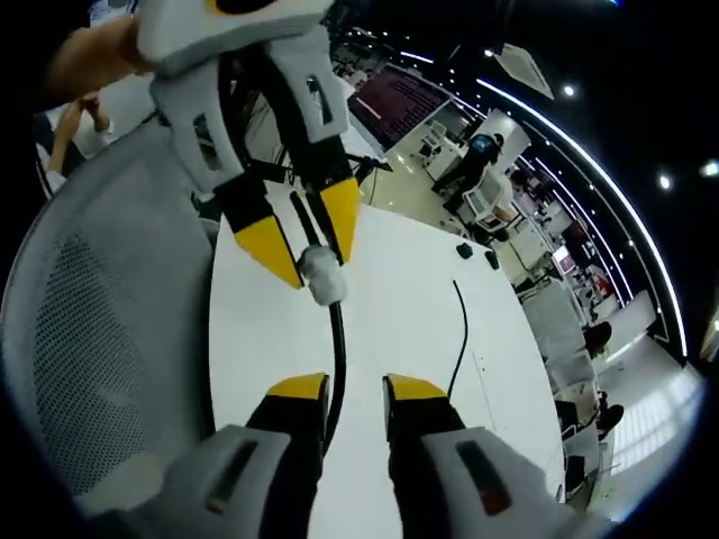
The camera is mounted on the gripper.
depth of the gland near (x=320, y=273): 113 millimetres
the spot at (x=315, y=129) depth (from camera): 90 millimetres
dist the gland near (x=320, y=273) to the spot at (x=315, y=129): 68 millimetres
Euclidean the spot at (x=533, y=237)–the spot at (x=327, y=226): 5351 millimetres
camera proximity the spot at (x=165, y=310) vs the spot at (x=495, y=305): The spot at (x=165, y=310)
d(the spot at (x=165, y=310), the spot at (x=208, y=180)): 249 millimetres
